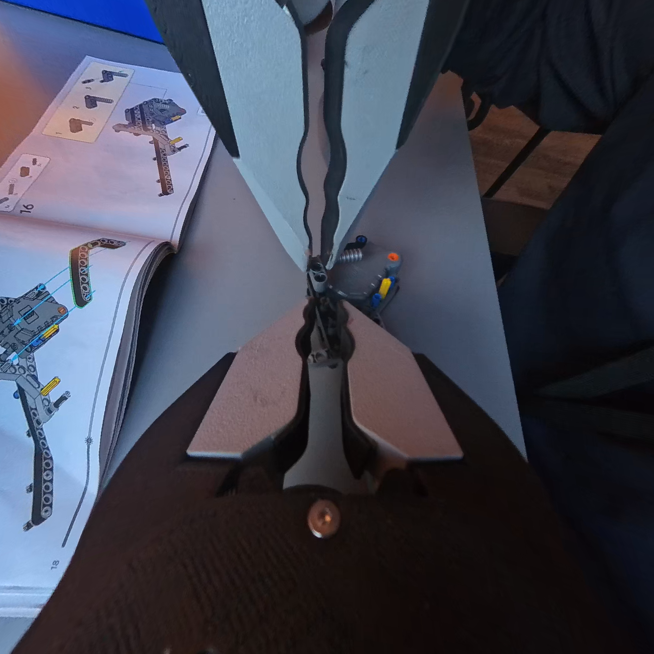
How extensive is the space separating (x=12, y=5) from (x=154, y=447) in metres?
0.465

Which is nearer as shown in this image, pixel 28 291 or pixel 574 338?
pixel 28 291

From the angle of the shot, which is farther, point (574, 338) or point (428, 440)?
point (574, 338)

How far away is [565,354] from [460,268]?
10.1 cm

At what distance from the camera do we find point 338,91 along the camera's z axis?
9.0cm

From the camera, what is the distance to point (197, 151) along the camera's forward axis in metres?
0.226

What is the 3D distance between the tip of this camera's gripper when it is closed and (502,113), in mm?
2326

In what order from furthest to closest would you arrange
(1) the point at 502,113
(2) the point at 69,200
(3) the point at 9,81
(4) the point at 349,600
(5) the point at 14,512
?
(1) the point at 502,113
(3) the point at 9,81
(2) the point at 69,200
(5) the point at 14,512
(4) the point at 349,600

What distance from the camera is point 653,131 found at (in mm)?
177

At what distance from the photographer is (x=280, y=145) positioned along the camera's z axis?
9.7 cm

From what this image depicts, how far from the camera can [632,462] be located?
155 mm

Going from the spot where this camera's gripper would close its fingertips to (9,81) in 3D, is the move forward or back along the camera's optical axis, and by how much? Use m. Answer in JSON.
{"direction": "forward", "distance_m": 0.072}

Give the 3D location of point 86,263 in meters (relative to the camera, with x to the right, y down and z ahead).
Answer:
(-0.129, -0.034, 0.147)

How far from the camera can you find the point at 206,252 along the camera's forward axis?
19.3cm

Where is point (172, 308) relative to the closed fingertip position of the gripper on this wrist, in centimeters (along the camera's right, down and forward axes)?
(-9.8, 0.3, 2.3)

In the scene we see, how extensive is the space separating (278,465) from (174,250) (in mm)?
169

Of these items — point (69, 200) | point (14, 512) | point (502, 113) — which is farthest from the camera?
point (502, 113)

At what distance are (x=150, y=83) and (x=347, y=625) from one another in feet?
1.225

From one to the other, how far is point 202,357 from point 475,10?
33.2cm

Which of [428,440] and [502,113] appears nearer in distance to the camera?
[428,440]

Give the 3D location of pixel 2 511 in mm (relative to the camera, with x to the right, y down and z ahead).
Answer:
(-148, 84, 125)

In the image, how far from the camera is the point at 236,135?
0.091 meters

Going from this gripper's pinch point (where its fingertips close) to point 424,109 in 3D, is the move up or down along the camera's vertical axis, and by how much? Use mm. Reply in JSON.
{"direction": "up", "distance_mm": 224}

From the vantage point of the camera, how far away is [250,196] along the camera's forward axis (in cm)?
21.9

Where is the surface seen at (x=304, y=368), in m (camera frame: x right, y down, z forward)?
(-0.008, 0.014, 0.092)

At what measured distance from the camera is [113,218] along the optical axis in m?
0.187

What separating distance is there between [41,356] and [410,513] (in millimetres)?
180
